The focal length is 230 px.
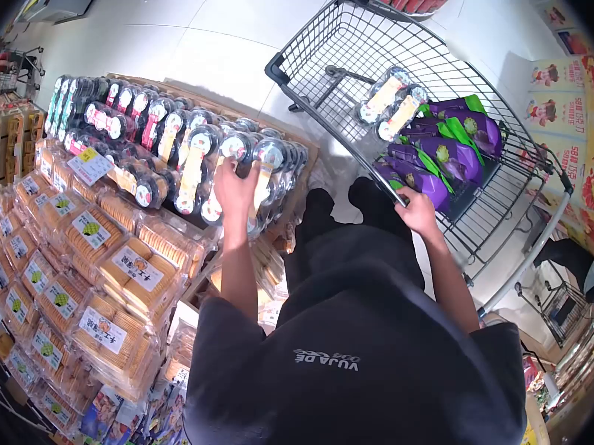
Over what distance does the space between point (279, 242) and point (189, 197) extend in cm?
43.6

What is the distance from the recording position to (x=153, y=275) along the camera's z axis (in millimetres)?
422

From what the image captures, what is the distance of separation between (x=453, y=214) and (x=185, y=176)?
0.79 meters

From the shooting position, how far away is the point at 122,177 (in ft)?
1.60

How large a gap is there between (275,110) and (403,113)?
756 mm

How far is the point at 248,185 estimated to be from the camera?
1.469 ft

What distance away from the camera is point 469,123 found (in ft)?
1.51

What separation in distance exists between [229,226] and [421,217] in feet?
1.31

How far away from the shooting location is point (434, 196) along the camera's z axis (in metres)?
0.54

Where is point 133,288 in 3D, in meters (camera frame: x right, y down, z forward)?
(-0.341, 0.136, 0.372)

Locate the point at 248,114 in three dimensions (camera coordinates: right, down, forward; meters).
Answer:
(-0.264, -0.603, 1.149)

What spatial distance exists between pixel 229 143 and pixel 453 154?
566 mm

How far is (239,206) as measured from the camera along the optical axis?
43.9cm

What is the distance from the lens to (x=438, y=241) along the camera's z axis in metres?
0.40

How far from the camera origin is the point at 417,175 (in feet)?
1.80

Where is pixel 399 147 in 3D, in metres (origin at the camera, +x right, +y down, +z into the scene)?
(0.343, -0.251, 0.681)

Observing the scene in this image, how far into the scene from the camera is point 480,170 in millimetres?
478
